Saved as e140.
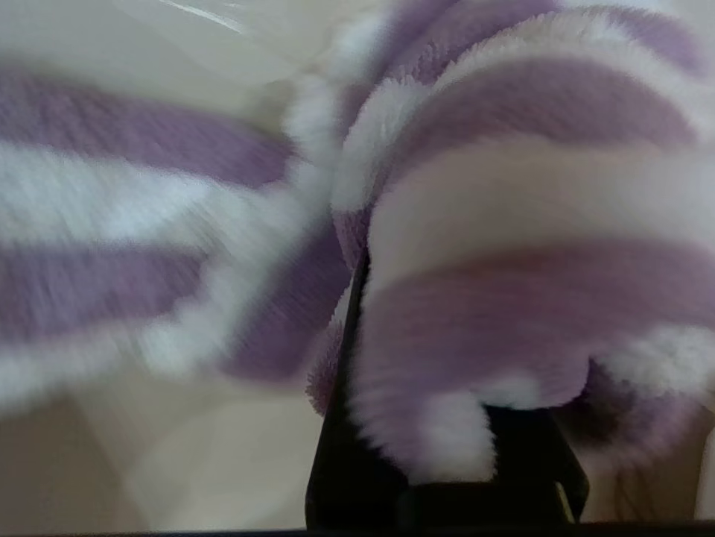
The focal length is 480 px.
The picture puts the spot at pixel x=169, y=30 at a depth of 14.1 centimeters.
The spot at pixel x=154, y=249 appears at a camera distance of 14.9 centimeters.
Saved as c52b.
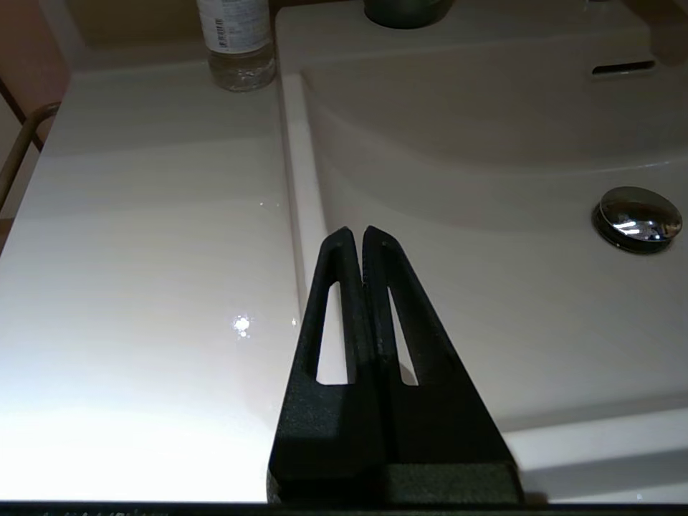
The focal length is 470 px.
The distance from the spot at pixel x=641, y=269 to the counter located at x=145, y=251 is 42.3 centimeters.
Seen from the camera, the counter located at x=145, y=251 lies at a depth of 36.4 centimeters.
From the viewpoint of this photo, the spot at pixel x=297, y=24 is 46.0 centimeters away.
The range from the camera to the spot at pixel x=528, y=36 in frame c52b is 42.5 centimeters.
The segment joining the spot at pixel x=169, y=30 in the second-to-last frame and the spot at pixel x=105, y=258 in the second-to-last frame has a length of 6.9 centimeters.
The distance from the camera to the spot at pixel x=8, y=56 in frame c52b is 52.7 centimeters.
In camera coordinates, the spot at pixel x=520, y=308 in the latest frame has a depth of 39.1 centimeters.
